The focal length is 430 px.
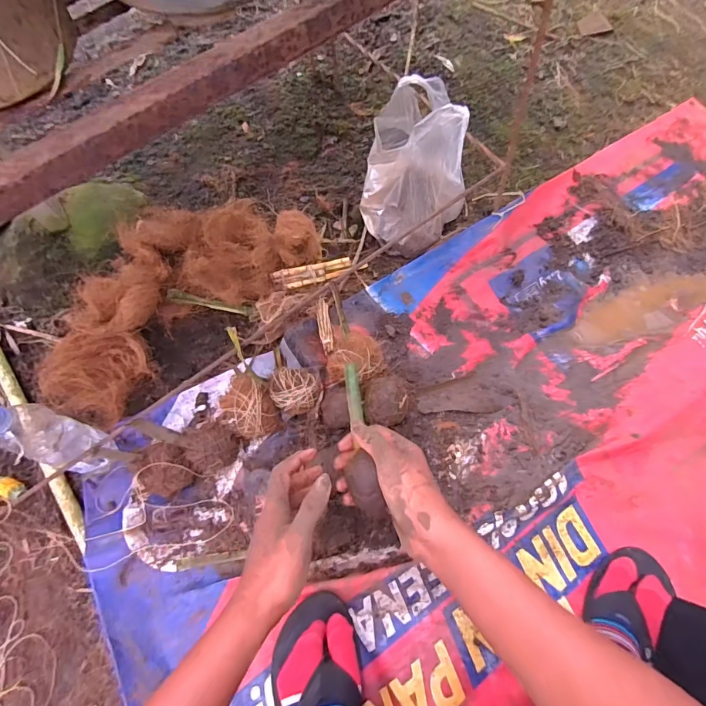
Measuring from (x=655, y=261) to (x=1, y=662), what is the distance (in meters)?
1.238

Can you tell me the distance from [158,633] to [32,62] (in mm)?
652

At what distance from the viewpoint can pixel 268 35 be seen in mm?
334

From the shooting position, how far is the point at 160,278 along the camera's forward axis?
75.8 cm

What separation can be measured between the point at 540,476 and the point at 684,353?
32.8 cm

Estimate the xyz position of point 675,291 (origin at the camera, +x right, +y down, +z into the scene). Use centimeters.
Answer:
(58.7, -11.2, 75.4)

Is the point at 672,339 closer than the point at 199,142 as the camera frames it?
Yes

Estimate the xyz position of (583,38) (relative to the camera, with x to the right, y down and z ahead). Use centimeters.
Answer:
(57.2, -77.7, 105.0)

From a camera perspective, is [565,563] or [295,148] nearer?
[565,563]

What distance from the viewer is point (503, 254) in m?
0.786

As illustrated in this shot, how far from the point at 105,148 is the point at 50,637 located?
26.82 inches

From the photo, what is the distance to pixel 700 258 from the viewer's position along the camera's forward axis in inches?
30.55

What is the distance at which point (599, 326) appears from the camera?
0.746 metres

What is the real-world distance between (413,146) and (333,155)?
29.1 centimetres

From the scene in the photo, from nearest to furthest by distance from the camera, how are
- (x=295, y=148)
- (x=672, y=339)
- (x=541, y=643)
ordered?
1. (x=541, y=643)
2. (x=672, y=339)
3. (x=295, y=148)

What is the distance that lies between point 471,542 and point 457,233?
0.586 meters

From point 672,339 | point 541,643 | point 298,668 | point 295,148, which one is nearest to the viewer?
point 541,643

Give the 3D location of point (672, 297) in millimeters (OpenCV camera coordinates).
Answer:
(577, -100, 749)

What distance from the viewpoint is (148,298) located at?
75.0 cm

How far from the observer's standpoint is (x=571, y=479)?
2.093ft

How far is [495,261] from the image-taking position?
783 mm

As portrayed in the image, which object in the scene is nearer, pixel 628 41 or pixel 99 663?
pixel 99 663

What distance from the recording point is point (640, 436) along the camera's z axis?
64.7 cm
